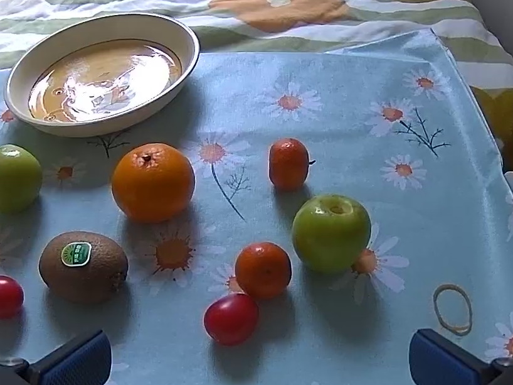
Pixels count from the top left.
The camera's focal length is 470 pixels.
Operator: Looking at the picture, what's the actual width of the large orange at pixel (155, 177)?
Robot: The estimated width of the large orange at pixel (155, 177) is 6.0cm.
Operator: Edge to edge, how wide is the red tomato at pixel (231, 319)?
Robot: The real width of the red tomato at pixel (231, 319) is roughly 3.4cm.
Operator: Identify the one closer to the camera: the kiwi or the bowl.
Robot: Of the kiwi and the bowl, the one in front from the camera's view is the kiwi.
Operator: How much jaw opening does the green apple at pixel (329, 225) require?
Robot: From the image, the width of the green apple at pixel (329, 225) is estimated at 5.0cm.
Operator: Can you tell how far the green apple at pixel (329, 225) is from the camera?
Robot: The range from the camera to the green apple at pixel (329, 225) is 29.0cm.
